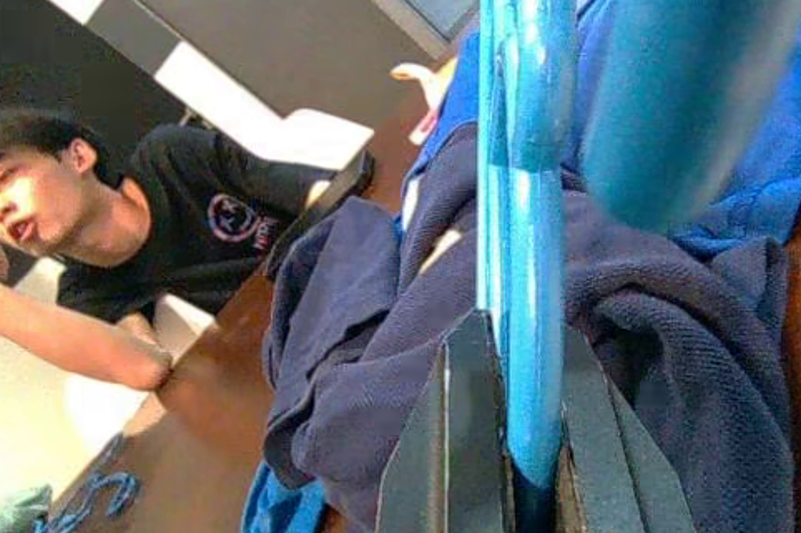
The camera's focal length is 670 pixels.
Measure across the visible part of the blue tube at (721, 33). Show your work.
Real size ≈ 1.5 cm
Edge pixels: (617, 12), (789, 48)
Apparent size = √((789 - 617)² + (48 - 12)²) = 176 px
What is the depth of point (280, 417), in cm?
31.4
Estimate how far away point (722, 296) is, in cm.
16.9
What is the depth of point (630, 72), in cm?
5.9
